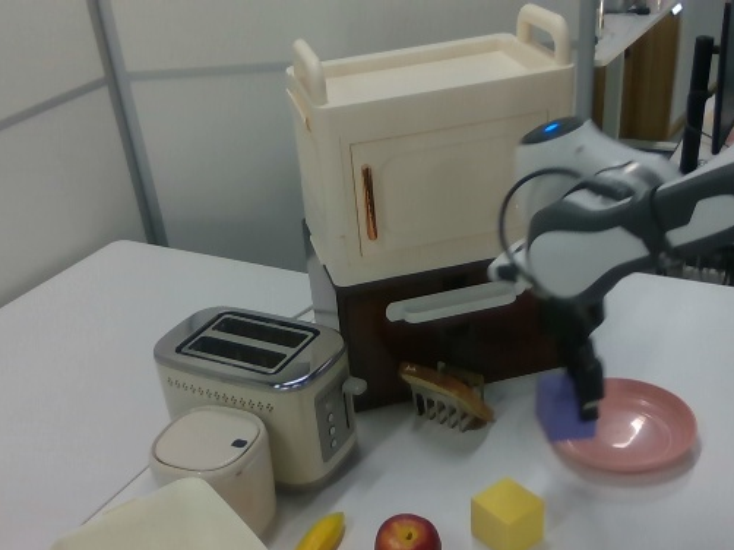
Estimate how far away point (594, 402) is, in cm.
104.8
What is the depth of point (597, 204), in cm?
81.1
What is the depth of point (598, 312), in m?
0.995
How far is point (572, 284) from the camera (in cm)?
82.1
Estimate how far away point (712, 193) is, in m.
0.703
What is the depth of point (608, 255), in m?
0.786
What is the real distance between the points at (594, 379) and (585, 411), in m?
0.067
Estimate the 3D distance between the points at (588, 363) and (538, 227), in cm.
22.7
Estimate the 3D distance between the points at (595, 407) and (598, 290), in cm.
26.7
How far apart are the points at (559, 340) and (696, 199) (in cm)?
35.9
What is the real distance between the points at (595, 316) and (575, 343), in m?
0.037
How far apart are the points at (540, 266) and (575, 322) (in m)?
0.178
